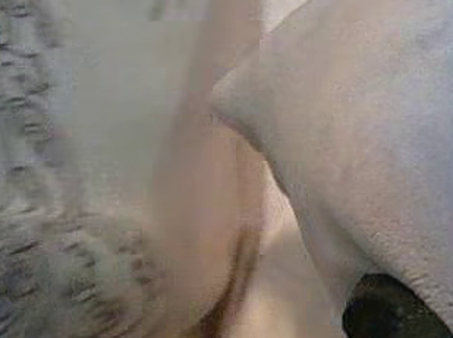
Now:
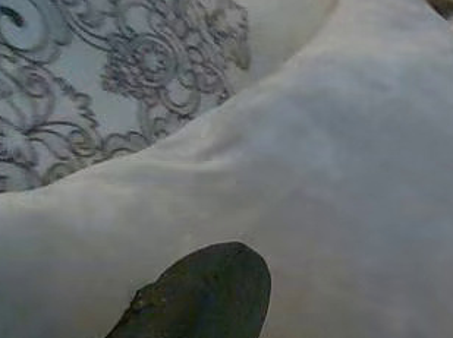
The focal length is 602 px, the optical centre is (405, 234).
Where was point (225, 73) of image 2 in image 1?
out of view
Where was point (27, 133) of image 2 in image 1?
out of view
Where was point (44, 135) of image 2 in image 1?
out of view
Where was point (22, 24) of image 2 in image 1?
out of view
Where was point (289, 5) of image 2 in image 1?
out of view
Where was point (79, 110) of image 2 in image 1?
out of view
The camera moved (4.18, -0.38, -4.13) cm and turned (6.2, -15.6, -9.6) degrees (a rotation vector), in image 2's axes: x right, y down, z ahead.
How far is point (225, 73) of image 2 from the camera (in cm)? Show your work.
Match in image 1: out of view, so can't triangulate
Depth by eye ≈ 40.4 cm
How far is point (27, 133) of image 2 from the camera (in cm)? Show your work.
Match in image 1: out of view, so can't triangulate
Depth by eye ≈ 25.6 cm
